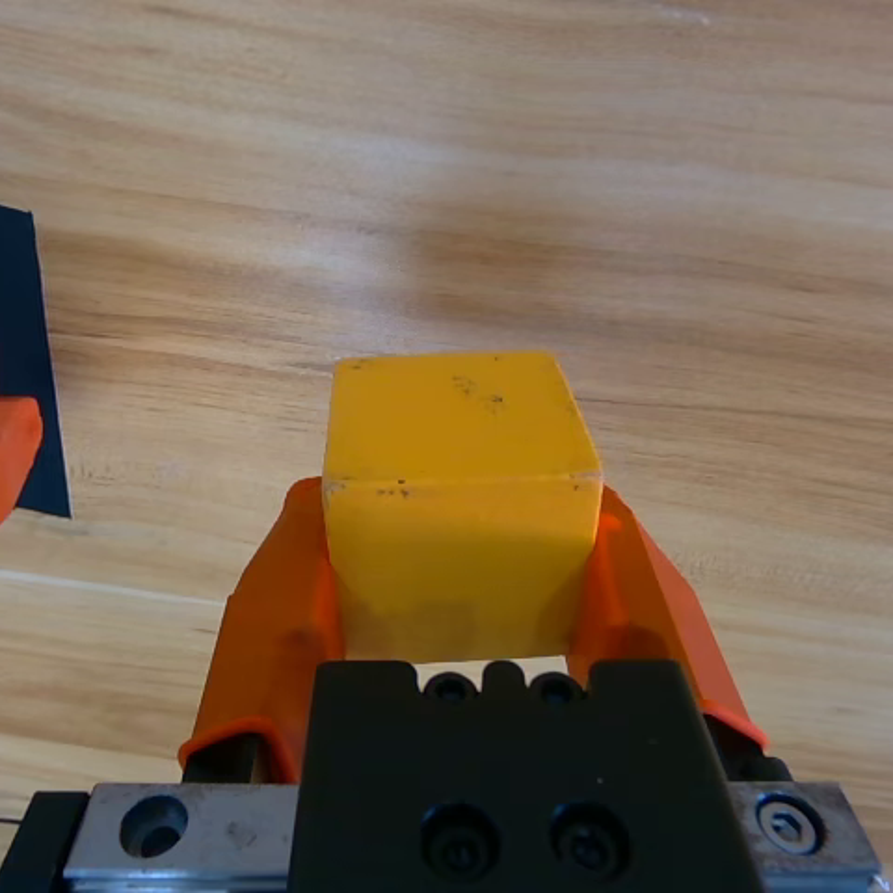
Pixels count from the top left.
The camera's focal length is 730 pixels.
The breadth of the yellow cube is about 0.04 m.
